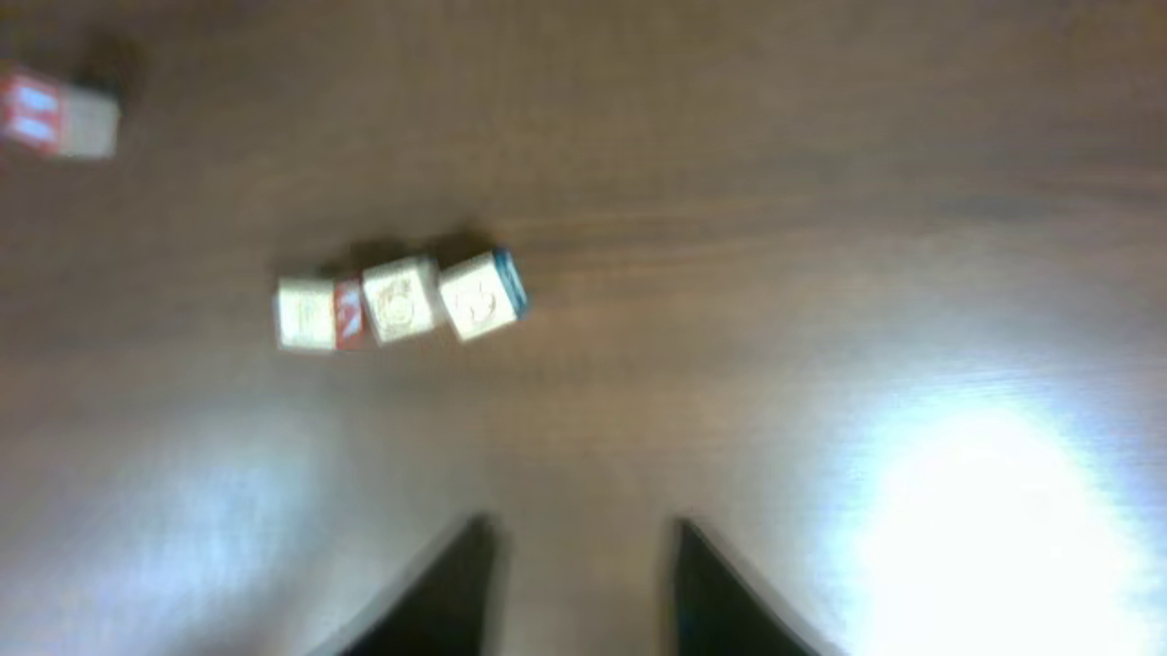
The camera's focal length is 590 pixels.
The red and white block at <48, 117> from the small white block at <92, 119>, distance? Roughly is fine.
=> Approx. 17mm
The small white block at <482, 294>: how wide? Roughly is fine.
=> Approx. 38mm
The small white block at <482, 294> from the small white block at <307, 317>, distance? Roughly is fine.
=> Approx. 99mm
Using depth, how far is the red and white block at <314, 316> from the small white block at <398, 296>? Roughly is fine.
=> Approx. 52mm
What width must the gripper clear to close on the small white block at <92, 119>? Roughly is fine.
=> Approx. 27mm
